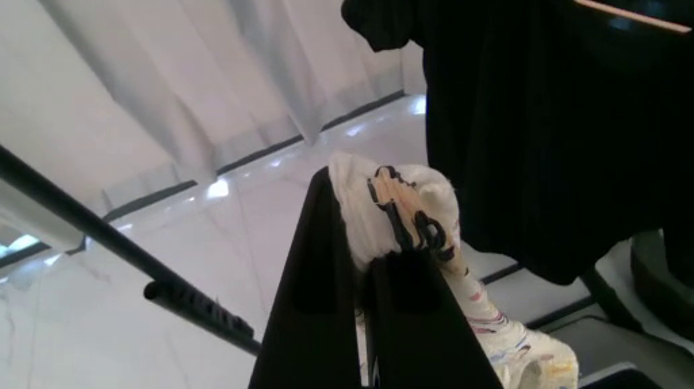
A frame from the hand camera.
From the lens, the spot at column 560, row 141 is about 16.8 inches away.
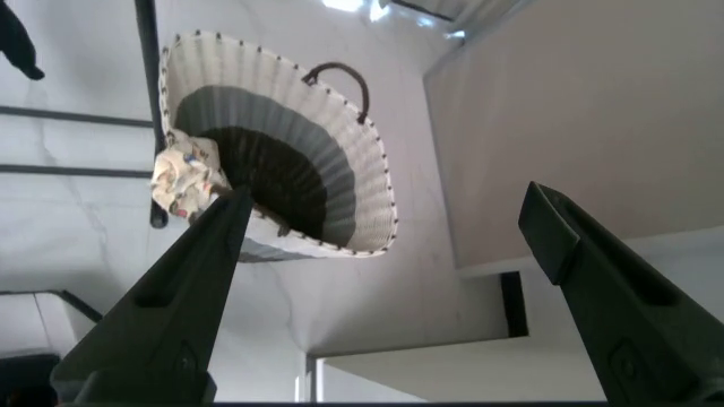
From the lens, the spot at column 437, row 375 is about 26.7 inches away.
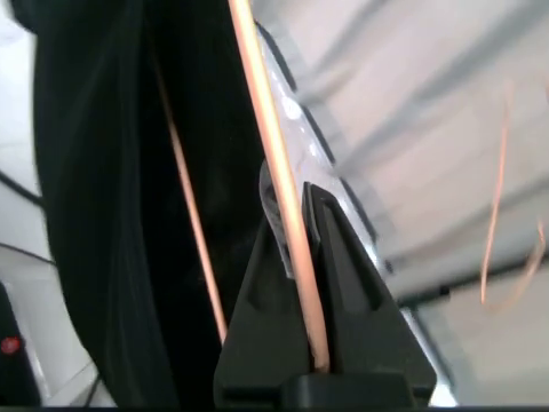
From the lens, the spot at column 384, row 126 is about 57.6 inches away.
